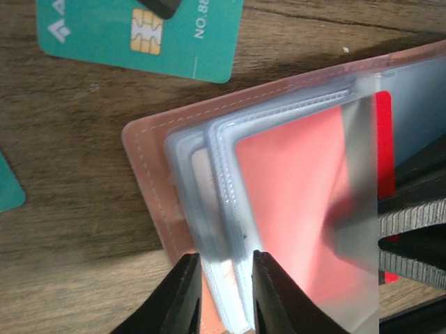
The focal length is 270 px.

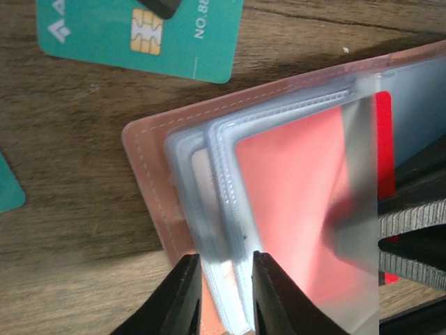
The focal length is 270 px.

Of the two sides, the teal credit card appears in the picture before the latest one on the left.
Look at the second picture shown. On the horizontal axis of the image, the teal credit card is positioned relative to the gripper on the left.
